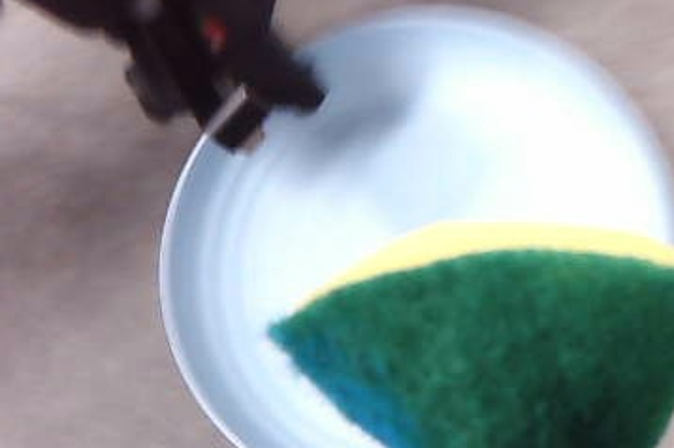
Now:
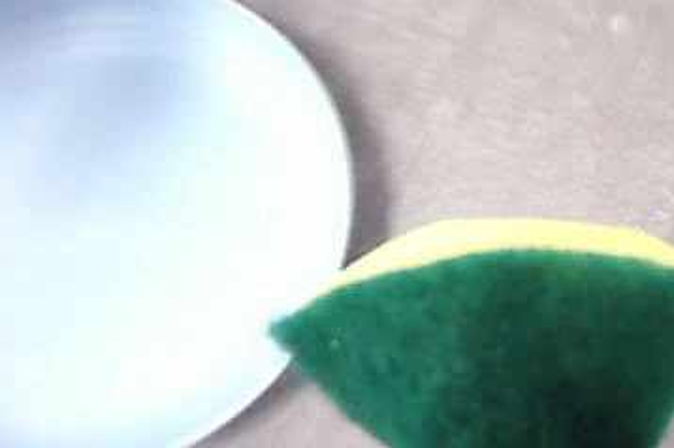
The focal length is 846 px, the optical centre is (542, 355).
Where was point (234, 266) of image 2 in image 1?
hidden
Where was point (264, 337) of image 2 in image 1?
hidden
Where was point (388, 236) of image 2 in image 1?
hidden
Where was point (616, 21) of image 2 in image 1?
out of view
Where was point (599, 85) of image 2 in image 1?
out of view
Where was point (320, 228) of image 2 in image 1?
hidden
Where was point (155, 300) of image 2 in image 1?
hidden
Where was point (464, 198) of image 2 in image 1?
out of view
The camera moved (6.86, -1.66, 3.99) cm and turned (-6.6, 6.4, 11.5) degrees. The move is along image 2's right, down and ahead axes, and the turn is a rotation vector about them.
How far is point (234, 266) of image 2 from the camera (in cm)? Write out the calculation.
In image 1: hidden, so can't triangulate
Depth by eye ≈ 32.0 cm
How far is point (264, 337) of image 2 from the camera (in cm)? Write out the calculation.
In image 1: hidden, so can't triangulate
Depth by eye ≈ 30.9 cm
